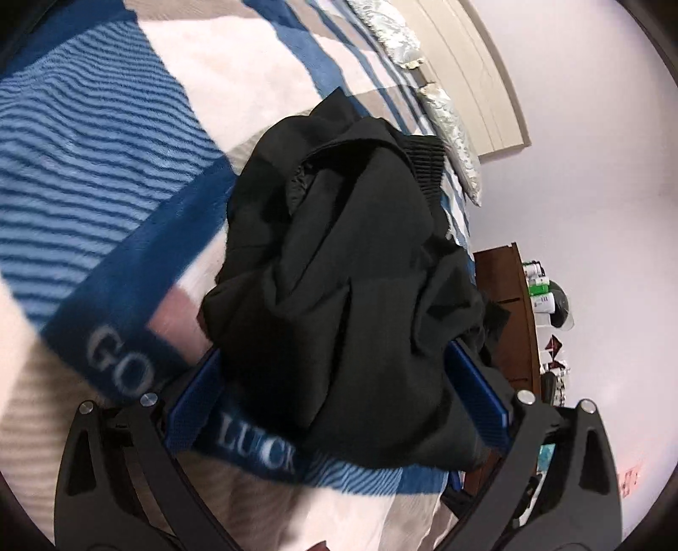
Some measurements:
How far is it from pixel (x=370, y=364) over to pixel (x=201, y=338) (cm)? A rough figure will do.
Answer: That's roughly 7 centimeters.
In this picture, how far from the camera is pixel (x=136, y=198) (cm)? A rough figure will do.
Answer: Its depth is about 8 centimeters.
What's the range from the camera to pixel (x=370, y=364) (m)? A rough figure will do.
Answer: Approximately 0.09 meters.
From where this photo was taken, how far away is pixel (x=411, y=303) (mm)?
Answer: It's roughly 98 millimeters from the lens.
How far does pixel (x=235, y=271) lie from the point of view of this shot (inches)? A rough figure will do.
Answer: It's roughly 4 inches from the lens.
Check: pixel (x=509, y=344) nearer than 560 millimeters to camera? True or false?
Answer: false
